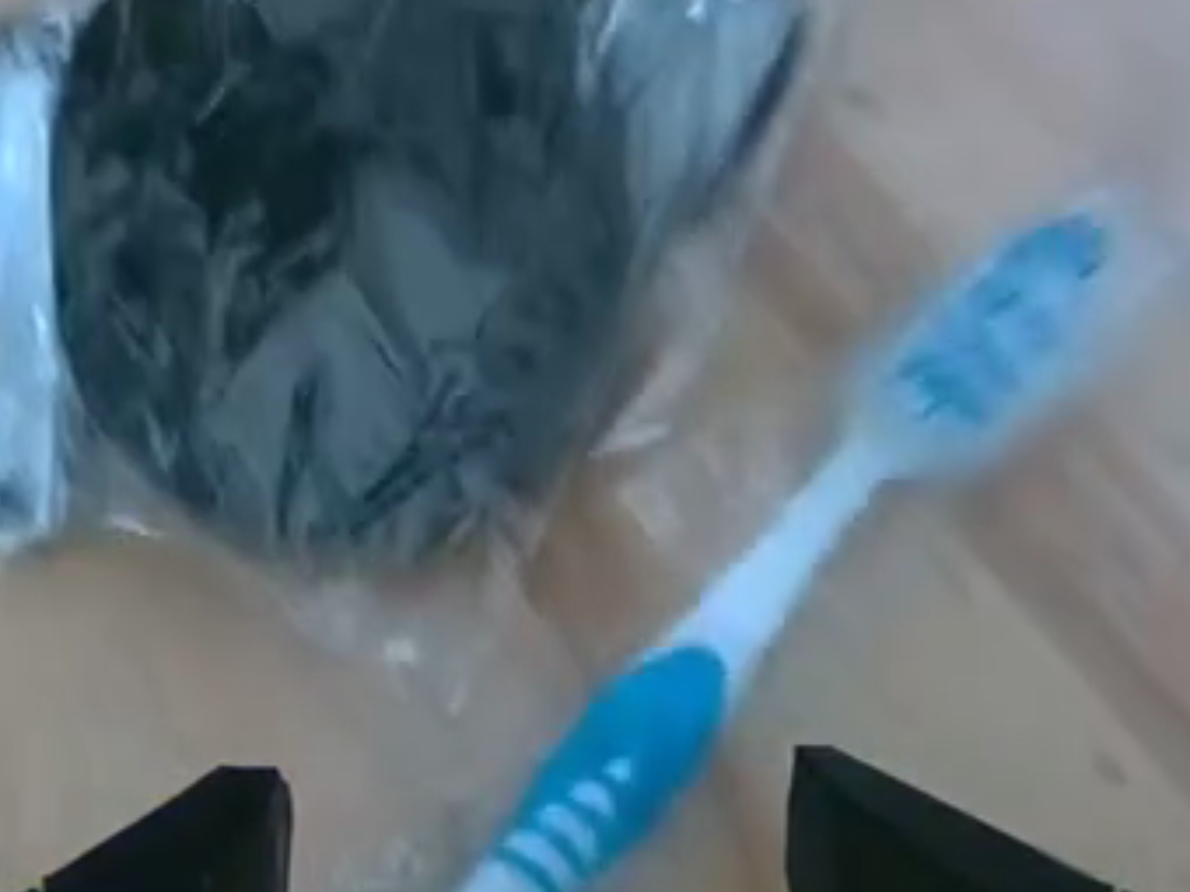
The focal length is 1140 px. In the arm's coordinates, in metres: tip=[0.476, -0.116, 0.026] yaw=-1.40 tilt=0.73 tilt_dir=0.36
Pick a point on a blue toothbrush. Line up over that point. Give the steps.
Blue toothbrush: at (649, 771)
Where the gripper would land: (549, 818)
Gap right in the image ≈ 0.012 m
Gap up in the image ≈ 0.004 m
Image right, in the arm's axes = (cos(yaw), sin(yaw)) = (cos(-1.40), sin(-1.40)) = (0.170, -0.985)
Image up, in the arm's axes = (-sin(yaw), cos(yaw)) = (0.985, 0.170)
Move = gap right * image right + gap up * image up = 0.012 * (0.170, -0.985) + 0.004 * (0.985, 0.170) = (0.006, -0.011) m
Goal = tip + move = (0.476, -0.116) + (0.006, -0.011) = (0.482, -0.127) m
Distance to move = sqrt(0.006^2 + (-0.011)^2) = 0.013 m
Lined up before moving (within 0.02 m)? 0.013 < 0.02, so yes
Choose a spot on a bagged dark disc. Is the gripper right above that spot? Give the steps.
Bagged dark disc: at (334, 232)
Where the gripper would land: (549, 818)
Gap right in the image ≈ -0.025 m
Gap up in the image ≈ 0.077 m
Image right, in the arm's axes = (cos(yaw), sin(yaw)) = (cos(-1.40), sin(-1.40)) = (0.170, -0.985)
Image up, in the arm's axes = (-sin(yaw), cos(yaw)) = (0.985, 0.170)
Move = gap right * image right + gap up * image up = -0.025 * (0.170, -0.985) + 0.077 * (0.985, 0.170) = (0.072, 0.038) m
Goal = tip + move = (0.476, -0.116) + (0.072, 0.038) = (0.548, -0.078) m
Distance to move = sqrt(0.072^2 + 0.038^2) = 0.081 m
Lined up (within 0.02 m)? 0.081 >= 0.02, so no
